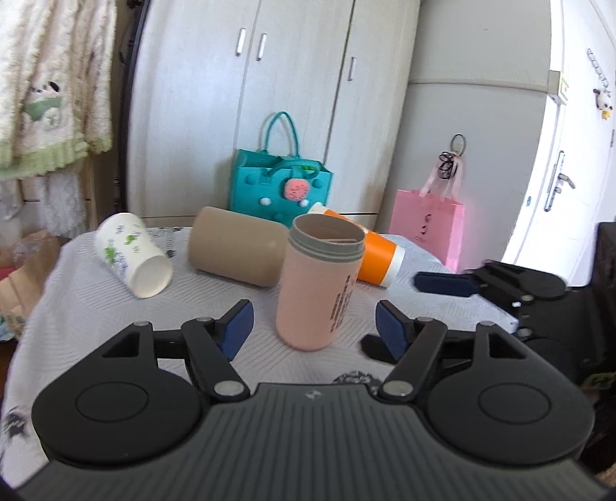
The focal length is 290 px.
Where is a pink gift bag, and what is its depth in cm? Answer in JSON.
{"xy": [431, 220], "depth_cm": 96.3}
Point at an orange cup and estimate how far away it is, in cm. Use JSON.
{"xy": [381, 263], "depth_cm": 35.8}
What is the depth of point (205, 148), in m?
0.849
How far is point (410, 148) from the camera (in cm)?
115.4
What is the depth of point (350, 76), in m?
0.960
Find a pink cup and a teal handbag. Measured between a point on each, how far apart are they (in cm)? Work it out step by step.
Pink cup: pixel (323, 253), depth ≈ 20.3 cm
Teal handbag: pixel (274, 188), depth ≈ 80.8 cm
Gap across the image ≈ 19.0 cm
Depth gap = 80.8 − 20.3 = 60.5 cm
Straight-line distance = √(gap across the image² + depth gap²) = √(19.0² + 60.5²) = 63.4 cm
